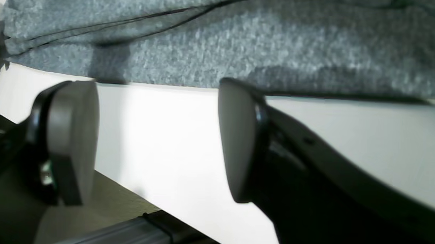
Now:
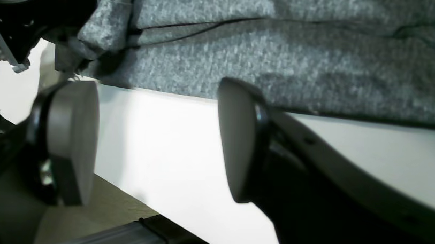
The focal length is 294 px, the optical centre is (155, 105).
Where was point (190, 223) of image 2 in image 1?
[190, 216]
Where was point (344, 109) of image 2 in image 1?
[342, 89]
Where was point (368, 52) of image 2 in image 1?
[365, 26]
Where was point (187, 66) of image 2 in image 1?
[179, 56]
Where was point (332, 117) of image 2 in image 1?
[329, 98]
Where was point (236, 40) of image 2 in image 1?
[227, 25]
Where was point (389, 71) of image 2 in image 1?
[389, 45]
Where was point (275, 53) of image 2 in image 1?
[268, 35]
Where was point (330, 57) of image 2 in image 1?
[325, 34]
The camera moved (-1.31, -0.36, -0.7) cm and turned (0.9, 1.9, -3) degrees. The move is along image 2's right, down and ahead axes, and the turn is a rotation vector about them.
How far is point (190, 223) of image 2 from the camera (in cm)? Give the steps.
Same point in image 1: (190, 216)
Lens distortion: small
Without the rotation = (190, 216) rotated by (-0.9, -1.9, 3) degrees = (174, 222)
Parallax in x = 174 - 190 = -16 px
Pixels from centre = 174 - 155 = 19 px
Depth = (focal length * move right - pixels from centre * move ahead) / parallax = (294 * (-1.31) - 19 * (-0.7)) / (-16) = (-385.14 - (-13.3)) / (-16) = -371.84 / (-16) = 23.2 cm
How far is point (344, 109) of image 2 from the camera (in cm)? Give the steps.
Same point in image 1: (342, 89)
Lens distortion: small
Without the rotation = (342, 89) rotated by (-0.9, -1.9, 3) degrees = (329, 103)
Parallax in x = 329 - 344 = -15 px
Pixels from centre = 329 - 155 = 174 px
Depth = (focal length * move right - pixels from centre * move ahead) / parallax = (294 * (-1.31) - 174 * (-0.7)) / (-15) = (-385.14 - (-121.8)) / (-15) = -263.34 / (-15) = 17.6 cm
